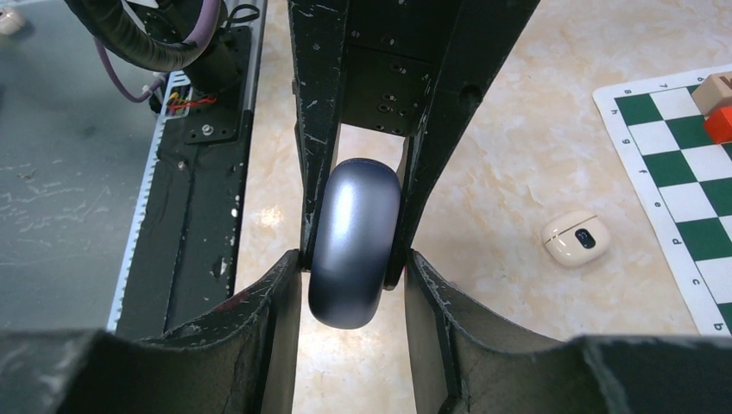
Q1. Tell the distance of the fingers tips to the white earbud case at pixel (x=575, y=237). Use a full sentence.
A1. The straight-line distance between the gripper tips and the white earbud case at pixel (x=575, y=237) is 257 millimetres.

